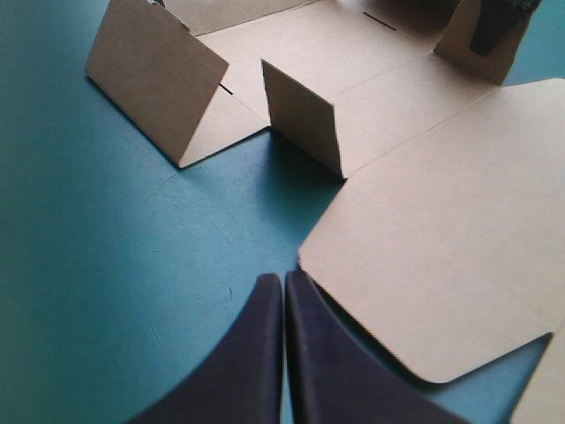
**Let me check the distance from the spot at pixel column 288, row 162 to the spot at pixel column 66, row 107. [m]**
Just about 0.224 m.

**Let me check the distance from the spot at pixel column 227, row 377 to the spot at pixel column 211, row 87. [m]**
Just about 0.314 m.

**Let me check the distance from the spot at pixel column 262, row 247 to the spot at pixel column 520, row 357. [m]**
Just about 0.183 m.

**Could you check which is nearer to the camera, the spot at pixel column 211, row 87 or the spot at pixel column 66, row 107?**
Closer: the spot at pixel column 211, row 87

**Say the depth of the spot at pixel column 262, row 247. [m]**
The spot at pixel column 262, row 247 sits about 0.326 m away.

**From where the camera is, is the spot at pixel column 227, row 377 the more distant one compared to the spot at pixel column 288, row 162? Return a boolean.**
false

